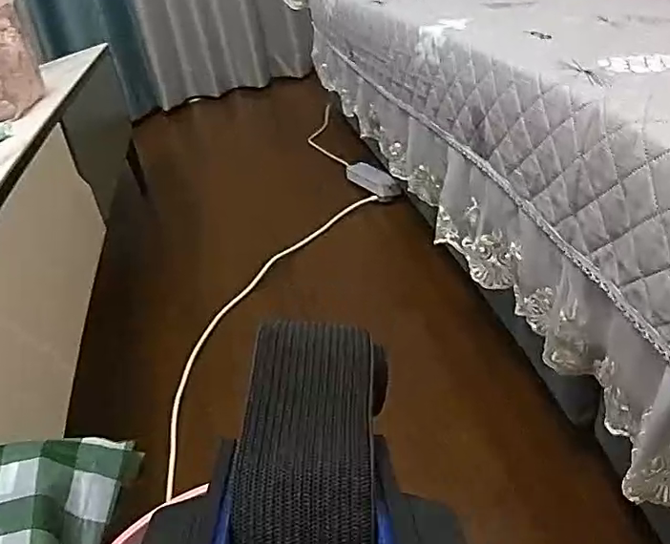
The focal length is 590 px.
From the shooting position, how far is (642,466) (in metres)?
0.40

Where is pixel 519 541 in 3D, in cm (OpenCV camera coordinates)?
(20.1, 28.2, 55.5)

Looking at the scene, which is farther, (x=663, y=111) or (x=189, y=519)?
(x=663, y=111)

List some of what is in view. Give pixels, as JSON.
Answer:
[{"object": "black ribbed band", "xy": [306, 443]}]

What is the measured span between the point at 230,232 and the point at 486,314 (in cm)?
58.6

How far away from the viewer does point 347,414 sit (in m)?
0.11

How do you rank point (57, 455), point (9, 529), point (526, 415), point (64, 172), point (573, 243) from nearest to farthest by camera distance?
point (9, 529) < point (57, 455) < point (573, 243) < point (526, 415) < point (64, 172)

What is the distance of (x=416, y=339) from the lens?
851mm

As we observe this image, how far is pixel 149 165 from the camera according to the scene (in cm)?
166.8

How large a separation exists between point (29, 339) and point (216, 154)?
1.19 metres

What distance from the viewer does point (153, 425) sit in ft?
2.56

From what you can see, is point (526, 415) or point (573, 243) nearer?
point (573, 243)

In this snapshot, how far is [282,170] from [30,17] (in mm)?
1164

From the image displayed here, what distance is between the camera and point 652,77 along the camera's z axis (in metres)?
0.45

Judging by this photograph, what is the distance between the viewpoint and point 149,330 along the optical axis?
974 millimetres

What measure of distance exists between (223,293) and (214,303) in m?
0.03

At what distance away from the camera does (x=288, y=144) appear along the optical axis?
158.6 centimetres

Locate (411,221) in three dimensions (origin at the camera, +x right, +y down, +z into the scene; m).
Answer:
(0.148, -0.097, 1.126)
